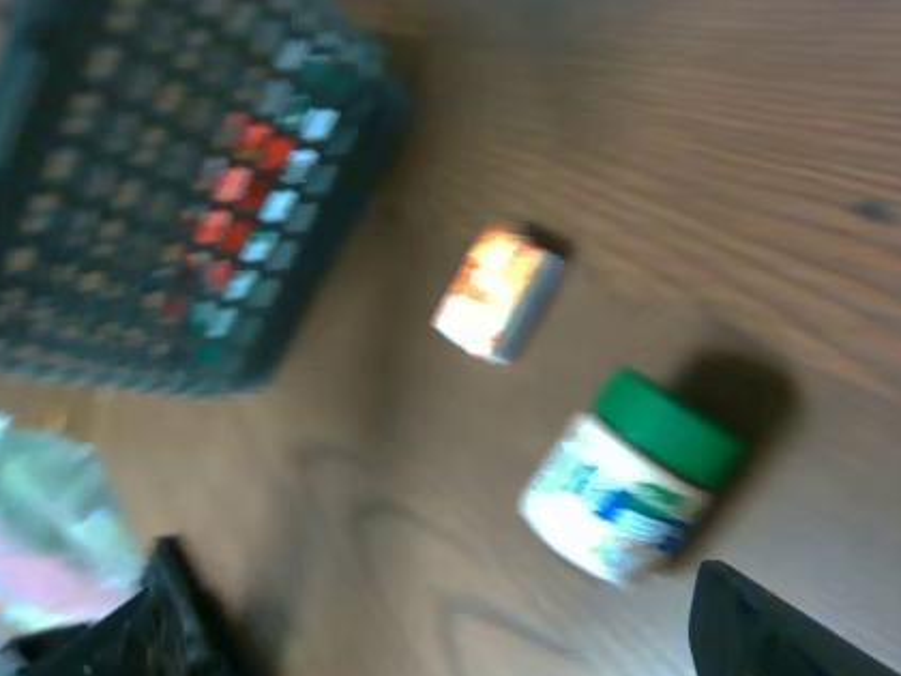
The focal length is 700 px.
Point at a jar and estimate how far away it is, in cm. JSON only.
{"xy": [638, 466], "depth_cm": 29.3}
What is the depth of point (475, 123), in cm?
53.6
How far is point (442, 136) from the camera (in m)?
0.559
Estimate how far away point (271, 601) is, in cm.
57.1
